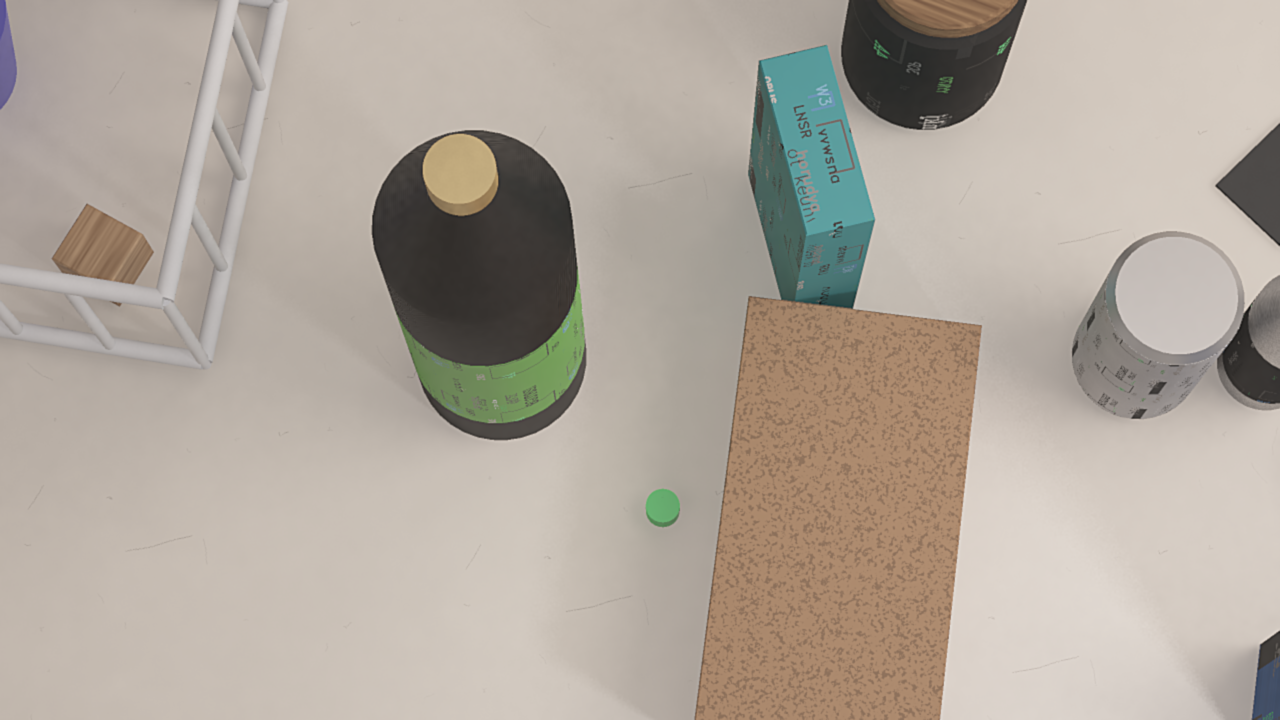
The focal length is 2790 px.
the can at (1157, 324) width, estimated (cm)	6
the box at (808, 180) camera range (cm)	128
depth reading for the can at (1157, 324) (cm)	132
